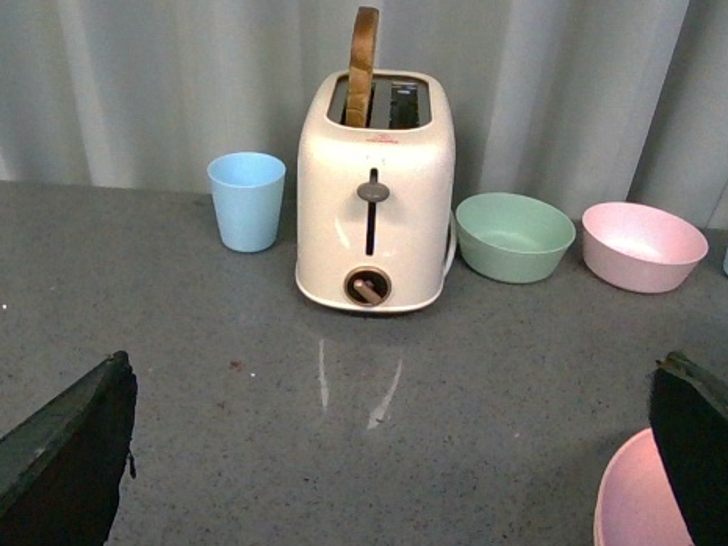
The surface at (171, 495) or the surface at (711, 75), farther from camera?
The surface at (711, 75)

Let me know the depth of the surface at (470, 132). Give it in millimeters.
~707 millimetres

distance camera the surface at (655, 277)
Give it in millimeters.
~611 millimetres

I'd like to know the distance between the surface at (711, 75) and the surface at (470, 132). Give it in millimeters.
~248 millimetres

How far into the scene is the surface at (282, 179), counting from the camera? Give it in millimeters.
~609 millimetres

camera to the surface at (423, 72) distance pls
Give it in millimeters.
~689 millimetres

